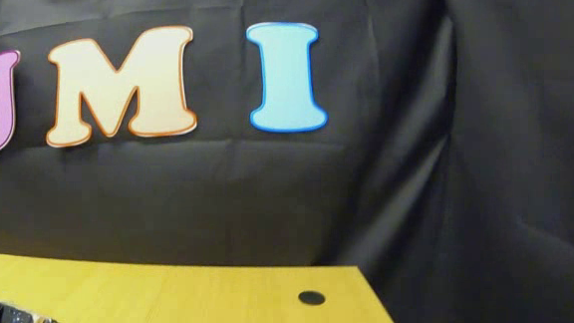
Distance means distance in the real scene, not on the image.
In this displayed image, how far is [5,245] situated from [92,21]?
75.4 centimetres

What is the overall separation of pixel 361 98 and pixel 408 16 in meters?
0.326

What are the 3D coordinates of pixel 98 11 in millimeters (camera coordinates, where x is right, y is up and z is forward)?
(-437, 477, 633)

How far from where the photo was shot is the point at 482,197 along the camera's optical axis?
66.9cm

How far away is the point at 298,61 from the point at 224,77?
0.571ft

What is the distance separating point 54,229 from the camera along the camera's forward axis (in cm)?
64.0

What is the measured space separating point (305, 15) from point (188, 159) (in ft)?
1.618

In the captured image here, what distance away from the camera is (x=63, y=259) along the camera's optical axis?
0.648 meters

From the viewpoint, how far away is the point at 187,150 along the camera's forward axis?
0.691 m

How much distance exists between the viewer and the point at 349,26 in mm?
728

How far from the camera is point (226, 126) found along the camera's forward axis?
70.3cm

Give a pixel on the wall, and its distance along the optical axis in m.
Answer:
(205, 191), 0.701 m

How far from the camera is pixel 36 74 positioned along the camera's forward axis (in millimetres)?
602

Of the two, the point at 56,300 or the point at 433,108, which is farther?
the point at 433,108

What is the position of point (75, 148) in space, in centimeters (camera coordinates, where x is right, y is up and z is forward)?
(-49.0, 6.2, 63.7)

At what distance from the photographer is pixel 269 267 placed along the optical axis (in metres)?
0.689
